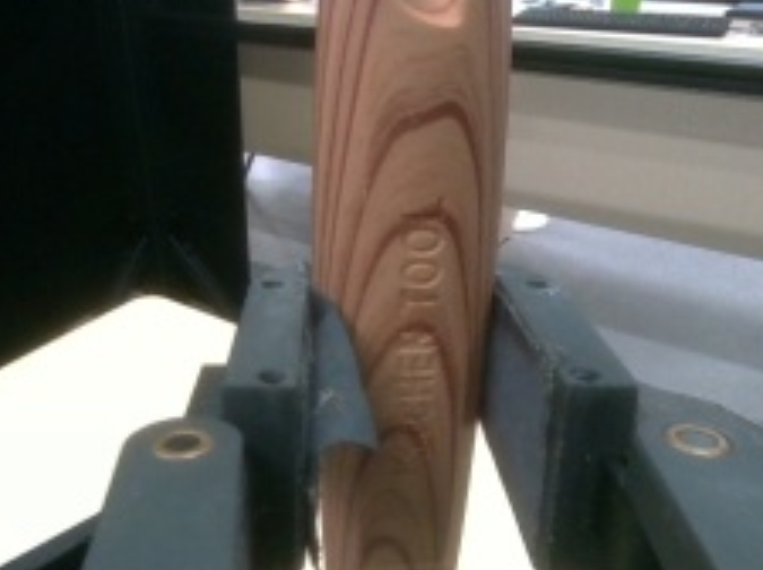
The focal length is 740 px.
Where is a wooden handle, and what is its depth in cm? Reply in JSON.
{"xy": [415, 42], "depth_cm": 8.2}
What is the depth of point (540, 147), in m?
1.39
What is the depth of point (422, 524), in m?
0.11
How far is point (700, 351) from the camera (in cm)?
150.5
